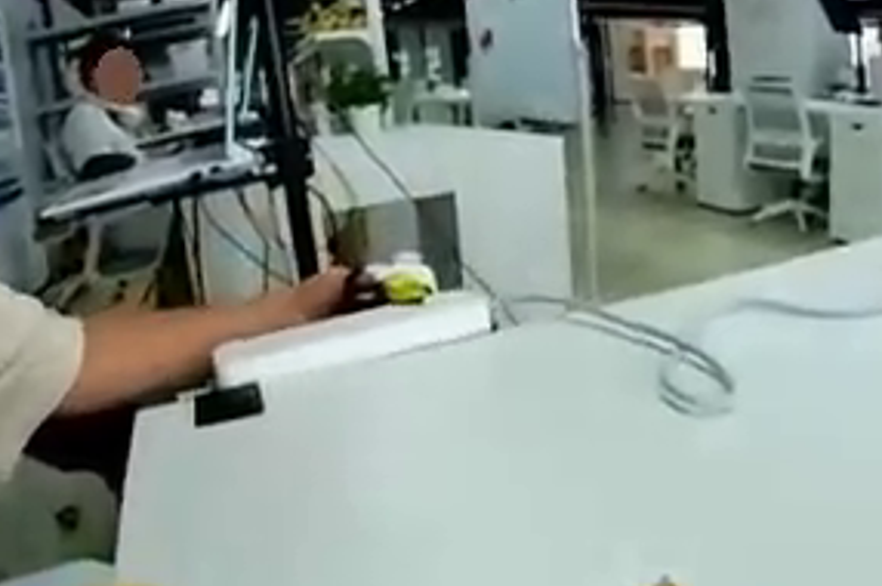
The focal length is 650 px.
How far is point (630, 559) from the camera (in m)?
0.259
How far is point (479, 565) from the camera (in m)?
0.271
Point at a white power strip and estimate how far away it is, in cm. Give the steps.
Location: (448, 316)
Endpoints: (218, 369), (488, 308)
Size in the image = √((488 − 218)² + (369 − 308)²) = 277 px
Real size ≈ 23.2 cm
Distance from the camera = focal length × real size ÷ size in the image = 650 × 23.2 ÷ 277 = 54.4 cm
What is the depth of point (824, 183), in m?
3.123
